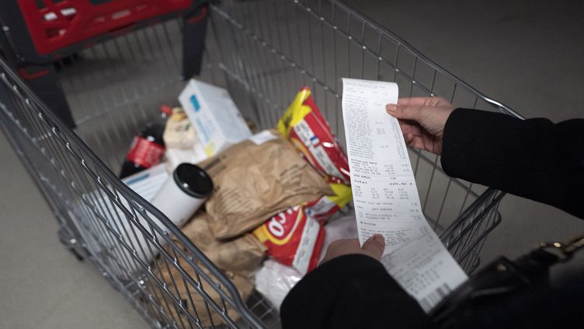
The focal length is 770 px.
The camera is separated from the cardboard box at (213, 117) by 180 cm.
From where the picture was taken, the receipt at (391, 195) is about 129 cm away.
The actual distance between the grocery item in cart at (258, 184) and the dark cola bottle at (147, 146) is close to 46 cm.
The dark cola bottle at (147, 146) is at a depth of 192 cm.
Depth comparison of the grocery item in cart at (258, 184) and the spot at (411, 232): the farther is the grocery item in cart at (258, 184).
